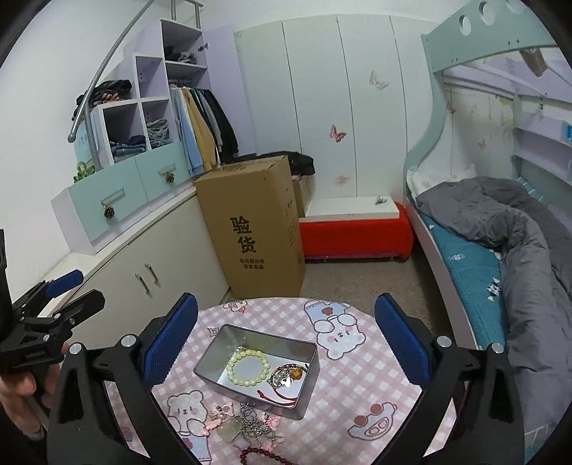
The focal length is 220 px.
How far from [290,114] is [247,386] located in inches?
62.45

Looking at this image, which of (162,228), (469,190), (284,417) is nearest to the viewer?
(284,417)

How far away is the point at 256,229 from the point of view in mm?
1120

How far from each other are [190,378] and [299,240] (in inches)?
45.02

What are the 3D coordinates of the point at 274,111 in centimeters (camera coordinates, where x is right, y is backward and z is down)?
(-8.4, -143.8, -88.0)

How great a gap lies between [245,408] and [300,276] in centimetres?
117.9

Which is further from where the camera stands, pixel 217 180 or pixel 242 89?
pixel 242 89

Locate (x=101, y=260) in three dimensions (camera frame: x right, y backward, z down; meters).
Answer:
(-0.655, -0.577, 0.100)

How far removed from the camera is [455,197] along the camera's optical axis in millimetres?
1030

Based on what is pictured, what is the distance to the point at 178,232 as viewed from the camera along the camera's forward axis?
0.984m

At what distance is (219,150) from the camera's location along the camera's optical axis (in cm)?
133.9

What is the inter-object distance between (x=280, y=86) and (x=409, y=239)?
4.543 ft

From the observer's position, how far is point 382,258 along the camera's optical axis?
1.513 metres

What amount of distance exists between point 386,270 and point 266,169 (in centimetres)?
105.1

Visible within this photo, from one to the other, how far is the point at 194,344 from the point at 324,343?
0.230 meters

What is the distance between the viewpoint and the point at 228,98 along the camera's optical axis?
1.364 m

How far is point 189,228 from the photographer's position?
41.87 inches

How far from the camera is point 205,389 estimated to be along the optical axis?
0.259 m

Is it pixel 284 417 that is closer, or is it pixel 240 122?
pixel 284 417

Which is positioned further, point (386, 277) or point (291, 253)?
point (386, 277)

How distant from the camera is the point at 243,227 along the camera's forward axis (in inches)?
44.35

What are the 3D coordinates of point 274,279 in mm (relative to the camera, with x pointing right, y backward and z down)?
(-66, -1269, 270)

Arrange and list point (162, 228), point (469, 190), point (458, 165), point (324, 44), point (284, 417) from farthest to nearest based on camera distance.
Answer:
point (458, 165) → point (324, 44) → point (469, 190) → point (162, 228) → point (284, 417)
